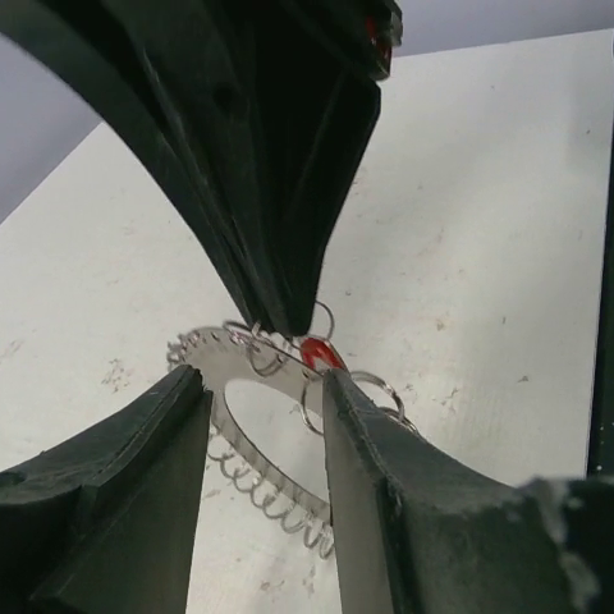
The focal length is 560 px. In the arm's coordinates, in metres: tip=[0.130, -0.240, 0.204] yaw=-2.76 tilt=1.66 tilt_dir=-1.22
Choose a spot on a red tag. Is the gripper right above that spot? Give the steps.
Red tag: pixel (319, 352)
Spot straight below the gripper: (383, 606)
Offset right in the picture ≈ 0.011 m (measured parallel to the ground, though from here the point appears left of the landing spot)
Offset up in the picture ≈ 0.025 m
Picture right, in the arm's axes = (cos(yaw), sin(yaw)) = (cos(-2.76), sin(-2.76)) = (-0.928, -0.372)
Picture up, in the arm's axes = (-sin(yaw), cos(yaw)) = (0.372, -0.928)
Move = offset right · picture right + offset up · picture up = 0.011 · (-0.928, -0.372) + 0.025 · (0.372, -0.928) = (-0.001, -0.027) m
New position = tip + move = (0.130, -0.240) + (-0.001, -0.027) = (0.129, -0.267) m
Length of the move = √((-0.001)² + (-0.027)²) = 0.027 m
Lined up (within 0.02 m)? 0.027 ≥ 0.02, so no
